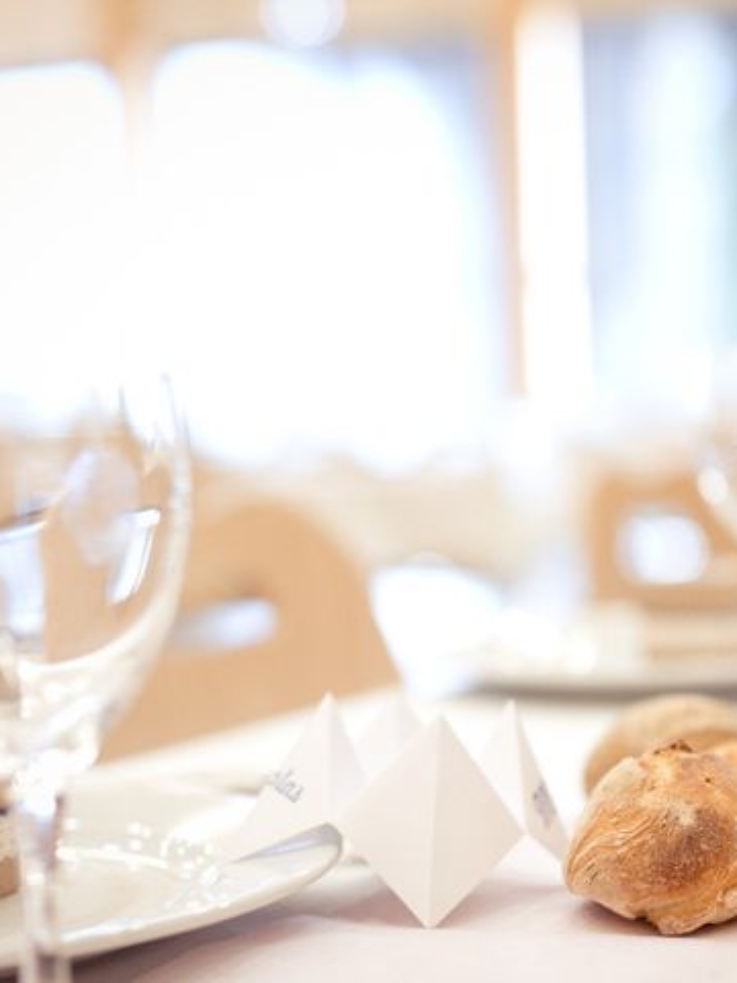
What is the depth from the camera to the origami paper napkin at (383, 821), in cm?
68.5
